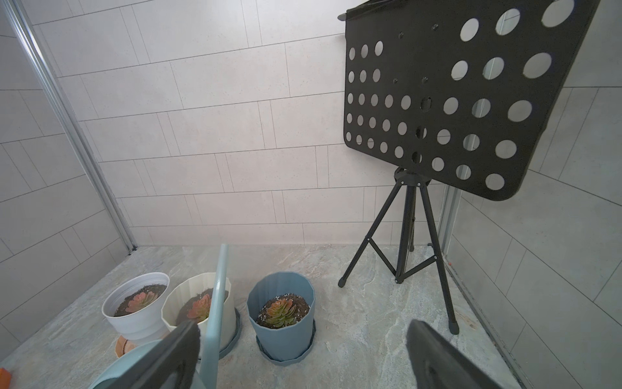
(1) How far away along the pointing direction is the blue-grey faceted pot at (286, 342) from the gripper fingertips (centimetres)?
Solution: 19.3
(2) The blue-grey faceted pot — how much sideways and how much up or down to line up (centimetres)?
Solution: left: 3.0; down: 30.1
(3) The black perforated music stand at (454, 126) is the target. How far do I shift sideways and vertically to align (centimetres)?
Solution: right: 23.3; up: 4.2
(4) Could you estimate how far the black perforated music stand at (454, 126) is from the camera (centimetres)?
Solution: 33.5
